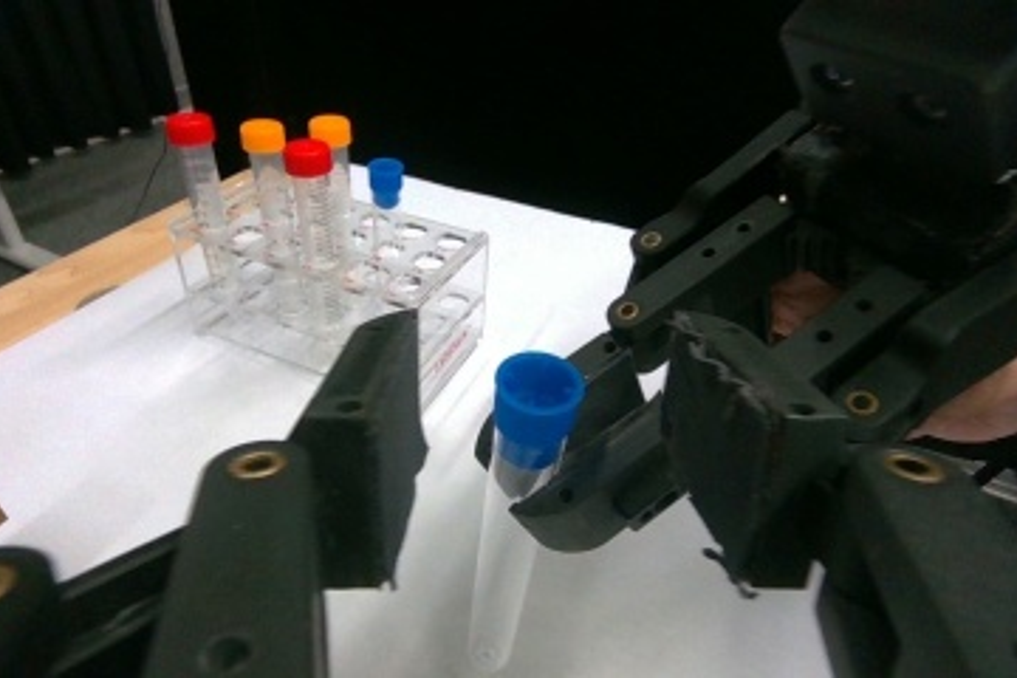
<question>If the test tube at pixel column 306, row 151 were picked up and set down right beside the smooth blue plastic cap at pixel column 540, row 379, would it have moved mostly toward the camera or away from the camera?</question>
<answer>toward the camera</answer>
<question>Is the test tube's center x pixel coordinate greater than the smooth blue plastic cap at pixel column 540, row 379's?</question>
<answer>no</answer>
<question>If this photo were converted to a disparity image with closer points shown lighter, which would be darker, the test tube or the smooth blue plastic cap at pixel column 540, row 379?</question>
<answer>the test tube</answer>
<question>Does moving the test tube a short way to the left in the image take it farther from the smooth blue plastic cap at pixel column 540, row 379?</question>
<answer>yes</answer>
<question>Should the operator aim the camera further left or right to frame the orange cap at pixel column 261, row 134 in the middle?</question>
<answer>left</answer>
